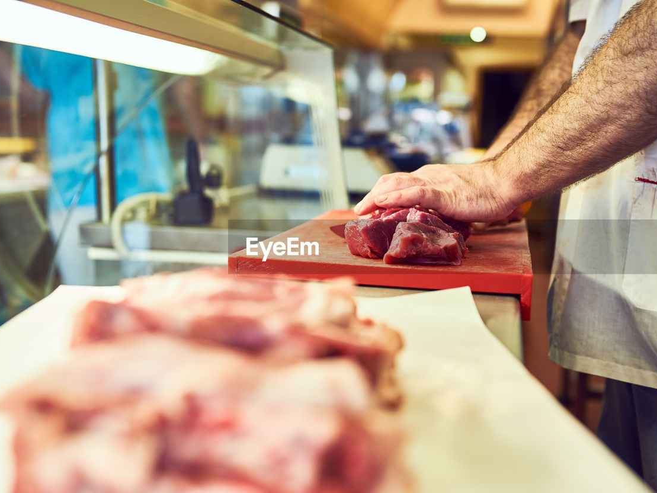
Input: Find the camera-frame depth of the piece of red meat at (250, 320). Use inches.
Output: I'd estimate 19.7in.
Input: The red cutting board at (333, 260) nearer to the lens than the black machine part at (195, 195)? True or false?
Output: True
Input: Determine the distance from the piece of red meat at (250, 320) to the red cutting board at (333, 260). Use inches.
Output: Best guess: 10.2in.
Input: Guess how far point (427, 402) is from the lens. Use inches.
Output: I'd estimate 19.6in.
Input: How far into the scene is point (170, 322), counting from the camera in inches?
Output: Depth: 19.6in.
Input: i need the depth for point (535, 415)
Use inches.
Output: About 19.1in.
